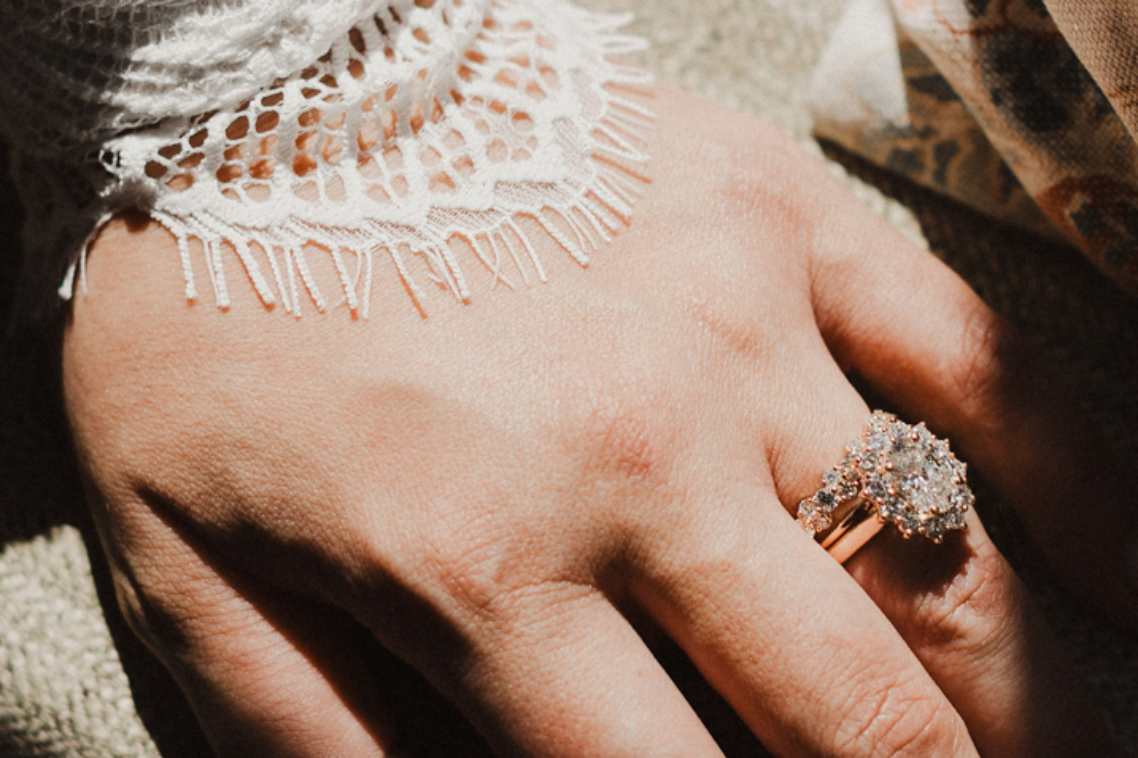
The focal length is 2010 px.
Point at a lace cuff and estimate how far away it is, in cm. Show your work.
Location: (387, 154)
Edge pixels: (26, 251), (649, 80)
Size in pixels = sqrt((649 - 26)^2 + (251 - 80)^2) = 646 px
Actual size ≈ 8.1 cm
Distance = focal length * actual size / size in pixels = 2010 * 8.1 / 646 = 25.2 cm
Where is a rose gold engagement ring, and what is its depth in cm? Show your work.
Location: (890, 490)
Edge pixels: (801, 523), (962, 463)
Size in pixels = sqrt((962 - 801)^2 + (523 - 463)^2) = 172 px
Actual size ≈ 2.1 cm
Distance = focal length * actual size / size in pixels = 2010 * 2.1 / 172 = 24.5 cm
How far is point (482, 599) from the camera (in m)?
0.233
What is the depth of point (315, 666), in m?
0.240
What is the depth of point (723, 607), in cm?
24.0
